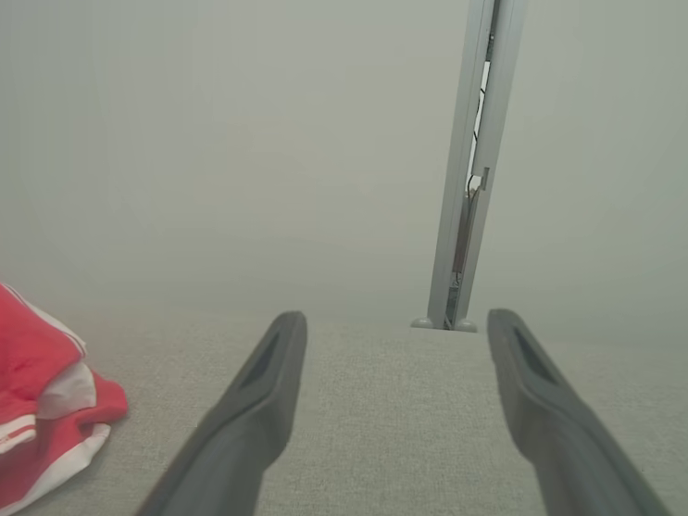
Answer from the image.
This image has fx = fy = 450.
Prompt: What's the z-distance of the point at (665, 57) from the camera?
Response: 23.0 inches

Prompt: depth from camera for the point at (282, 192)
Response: 28.2 inches

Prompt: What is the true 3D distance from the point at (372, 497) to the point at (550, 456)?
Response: 8.3 inches

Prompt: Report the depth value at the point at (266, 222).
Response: 29.0 inches

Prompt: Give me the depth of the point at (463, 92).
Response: 25.2 inches

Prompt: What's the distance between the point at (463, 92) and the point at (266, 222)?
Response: 13.9 inches

